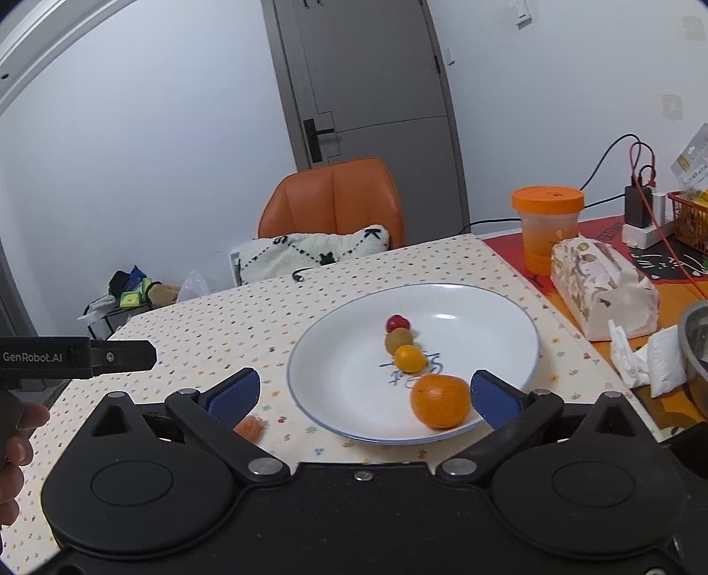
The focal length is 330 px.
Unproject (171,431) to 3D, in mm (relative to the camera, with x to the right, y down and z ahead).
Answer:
(-54, 39, 76)

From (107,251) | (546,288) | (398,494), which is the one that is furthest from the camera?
(107,251)

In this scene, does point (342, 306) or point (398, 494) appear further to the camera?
point (342, 306)

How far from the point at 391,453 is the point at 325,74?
174.4cm

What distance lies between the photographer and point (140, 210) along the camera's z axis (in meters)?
1.59

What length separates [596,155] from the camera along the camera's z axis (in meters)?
0.69

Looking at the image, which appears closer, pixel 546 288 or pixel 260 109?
pixel 546 288

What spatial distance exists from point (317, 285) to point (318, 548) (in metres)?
0.49

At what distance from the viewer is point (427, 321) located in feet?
1.08

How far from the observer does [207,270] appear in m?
1.78

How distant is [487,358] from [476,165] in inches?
58.67

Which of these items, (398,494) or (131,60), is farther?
(131,60)

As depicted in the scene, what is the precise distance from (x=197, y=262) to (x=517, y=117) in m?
1.77

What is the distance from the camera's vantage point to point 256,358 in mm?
355

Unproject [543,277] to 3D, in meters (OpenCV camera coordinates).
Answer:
(0.235, -0.020, 0.388)

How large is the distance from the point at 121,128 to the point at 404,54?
1.67 m

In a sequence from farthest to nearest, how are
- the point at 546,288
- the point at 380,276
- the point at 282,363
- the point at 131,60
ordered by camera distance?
1. the point at 131,60
2. the point at 380,276
3. the point at 546,288
4. the point at 282,363

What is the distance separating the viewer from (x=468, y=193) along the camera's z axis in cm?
171.3

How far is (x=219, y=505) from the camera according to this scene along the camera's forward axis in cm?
4.3

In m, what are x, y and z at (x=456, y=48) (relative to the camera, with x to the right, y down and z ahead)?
(0.450, -1.181, 1.235)

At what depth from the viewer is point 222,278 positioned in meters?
1.81

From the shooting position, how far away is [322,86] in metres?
1.45

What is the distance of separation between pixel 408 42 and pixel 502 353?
70.56 inches
